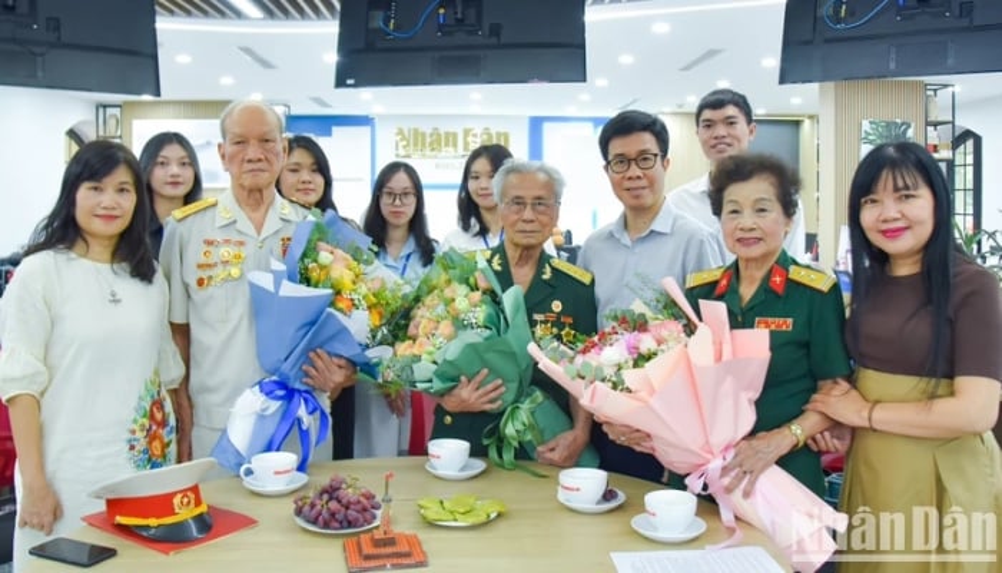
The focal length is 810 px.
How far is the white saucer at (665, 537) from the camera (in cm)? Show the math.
Edge pixels: (630, 525), (706, 530)
True span ≈ 15.7 cm
Span in the image = √((706 − 630)² + (530 − 525)²) = 76 px
Depth = focal length × true span / span in the image = 810 × 15.7 / 76 = 167.3 cm
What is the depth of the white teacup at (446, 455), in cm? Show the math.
Edge pixels: (427, 455), (469, 455)
True span ≈ 10.7 cm
Span in the image = 469 − 427 = 42 px
Depth = focal length × true span / span in the image = 810 × 10.7 / 42 = 206.4 cm
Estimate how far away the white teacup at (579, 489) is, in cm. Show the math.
Edge pixels: (557, 486), (607, 486)
True span ≈ 11.1 cm
Span in the image = 607 − 557 = 50 px
Depth = focal length × true span / span in the image = 810 × 11.1 / 50 = 179.8 cm
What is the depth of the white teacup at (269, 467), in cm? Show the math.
Edge pixels: (240, 469), (296, 469)
True span ≈ 13.5 cm
Span in the image = 296 − 240 = 56 px
Depth = focal length × true span / span in the image = 810 × 13.5 / 56 = 195.3 cm
